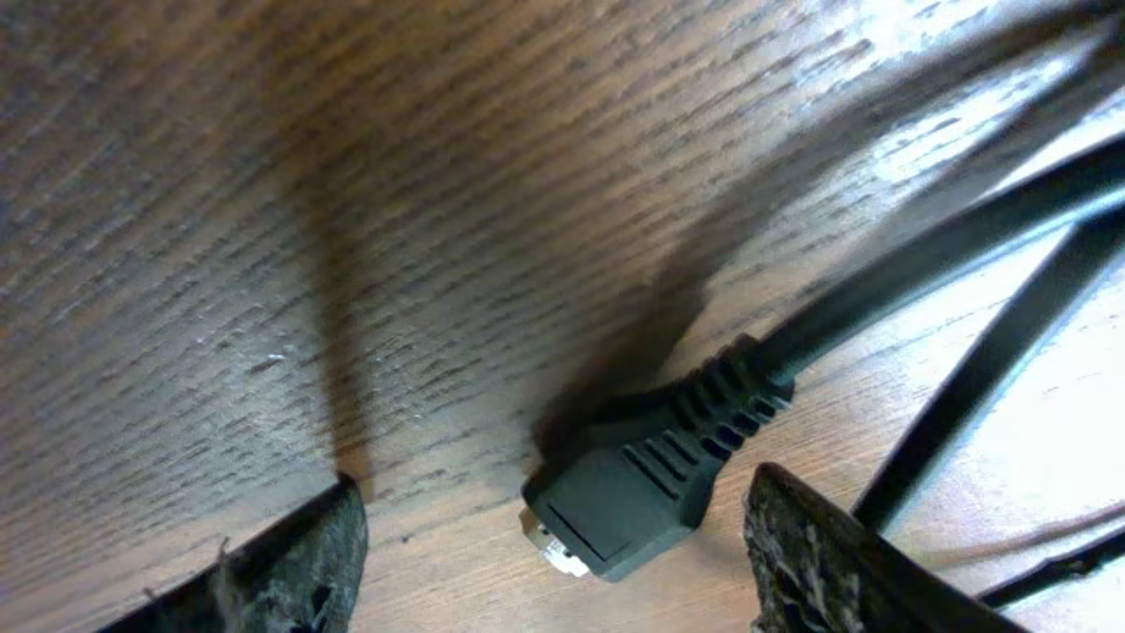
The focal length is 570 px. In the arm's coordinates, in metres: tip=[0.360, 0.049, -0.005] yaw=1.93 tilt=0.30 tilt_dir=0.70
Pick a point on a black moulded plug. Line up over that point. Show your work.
Black moulded plug: at (635, 484)
Going straight down, the gripper lands at: (556, 523)
Error right in the image ≈ 0.011 m
Error up in the image ≈ 0.016 m
Image right, in the arm's axes = (cos(yaw), sin(yaw)) = (cos(1.93), sin(1.93)) = (-0.352, 0.936)
Image up, in the arm's axes = (-sin(yaw), cos(yaw)) = (-0.936, -0.352)
Move = error right * image right + error up * image up = 0.011 * (-0.352, 0.936) + 0.016 * (-0.936, -0.352) = (-0.019, 0.005) m
Target = tip + move = (0.360, 0.049) + (-0.019, 0.005) = (0.341, 0.054) m
Length of the move = sqrt((-0.019)^2 + 0.005^2) = 0.01965 m
Lined up before moving (within 0.02 m)? 0.01965 < 0.02, so yes
